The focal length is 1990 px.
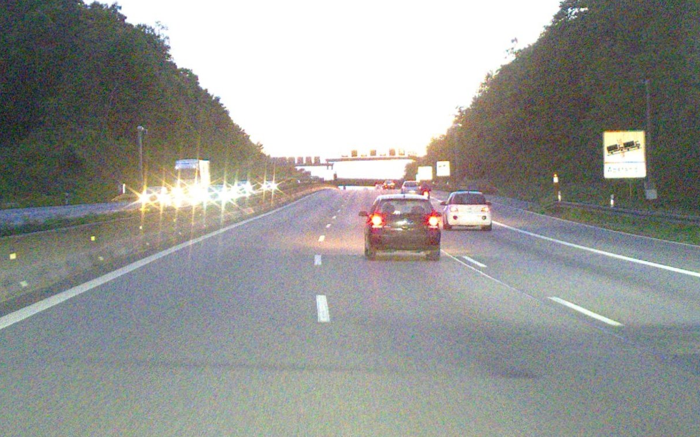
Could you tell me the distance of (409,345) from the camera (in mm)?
19825

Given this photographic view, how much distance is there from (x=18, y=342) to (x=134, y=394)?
506 cm

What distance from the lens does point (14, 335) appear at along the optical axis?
2027 cm

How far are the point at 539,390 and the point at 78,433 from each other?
14.8 feet

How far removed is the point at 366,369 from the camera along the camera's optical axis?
56.4 feet

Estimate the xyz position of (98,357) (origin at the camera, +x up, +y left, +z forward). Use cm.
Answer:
(-125, 229, 1804)

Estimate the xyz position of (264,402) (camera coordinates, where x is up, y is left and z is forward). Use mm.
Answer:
(-1337, 622, 14523)

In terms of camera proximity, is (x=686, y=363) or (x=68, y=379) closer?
(x=68, y=379)

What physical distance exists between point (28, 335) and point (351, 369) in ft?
15.0

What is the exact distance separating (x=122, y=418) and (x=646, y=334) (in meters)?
10.1

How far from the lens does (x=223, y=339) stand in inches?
791

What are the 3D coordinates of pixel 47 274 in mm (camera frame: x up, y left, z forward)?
(-834, 4529, 29672)

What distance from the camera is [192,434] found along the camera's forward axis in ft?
41.0

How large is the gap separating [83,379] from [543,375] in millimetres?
3856

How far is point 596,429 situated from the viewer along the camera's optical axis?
1300 centimetres

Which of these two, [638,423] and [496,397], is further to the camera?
[496,397]

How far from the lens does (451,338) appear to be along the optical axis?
20938 mm

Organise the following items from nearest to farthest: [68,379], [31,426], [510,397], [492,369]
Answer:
[31,426] → [510,397] → [68,379] → [492,369]

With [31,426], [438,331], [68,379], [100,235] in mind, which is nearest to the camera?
[31,426]

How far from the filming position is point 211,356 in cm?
1831

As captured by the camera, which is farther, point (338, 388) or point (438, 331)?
point (438, 331)

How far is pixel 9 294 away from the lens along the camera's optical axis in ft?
84.4

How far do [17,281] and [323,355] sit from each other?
931cm
